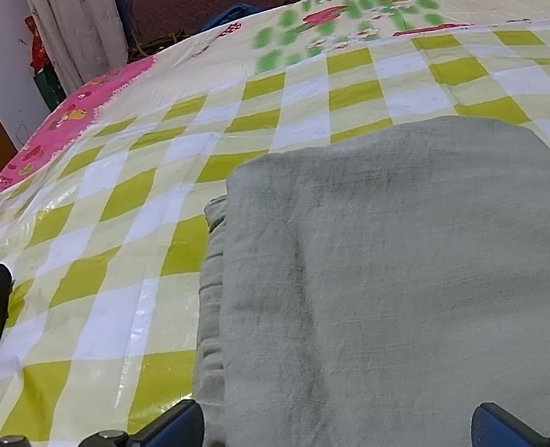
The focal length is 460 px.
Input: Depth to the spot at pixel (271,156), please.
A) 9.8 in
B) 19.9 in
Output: A
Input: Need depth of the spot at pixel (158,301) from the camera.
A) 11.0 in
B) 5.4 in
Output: A
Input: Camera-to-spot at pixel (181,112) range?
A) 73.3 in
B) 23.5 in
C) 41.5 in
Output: B
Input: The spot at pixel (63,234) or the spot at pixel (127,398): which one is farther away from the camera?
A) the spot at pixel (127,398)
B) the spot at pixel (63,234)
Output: B
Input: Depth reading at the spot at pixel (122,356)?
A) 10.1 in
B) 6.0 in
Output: A
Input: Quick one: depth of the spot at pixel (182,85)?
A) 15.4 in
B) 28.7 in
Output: B
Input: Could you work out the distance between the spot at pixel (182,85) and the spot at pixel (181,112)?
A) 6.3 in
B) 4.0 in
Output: A
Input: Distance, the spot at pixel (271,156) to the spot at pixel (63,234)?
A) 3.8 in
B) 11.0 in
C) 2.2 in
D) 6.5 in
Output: B
